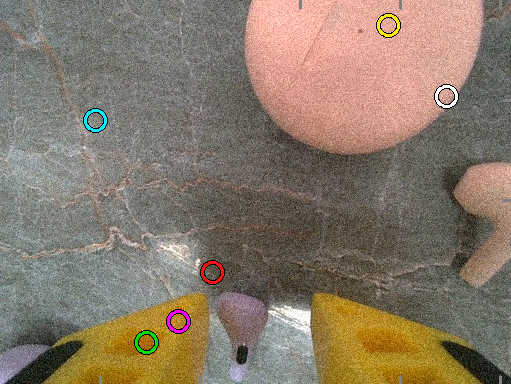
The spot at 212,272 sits 10.2 cm from the camera.
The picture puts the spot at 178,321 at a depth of 7.3 cm.
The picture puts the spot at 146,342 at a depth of 7.2 cm.
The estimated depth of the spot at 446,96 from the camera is 6.4 cm.
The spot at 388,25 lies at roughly 6.1 cm from the camera.
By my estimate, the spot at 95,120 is 9.8 cm from the camera.
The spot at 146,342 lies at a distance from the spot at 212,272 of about 3.3 cm.
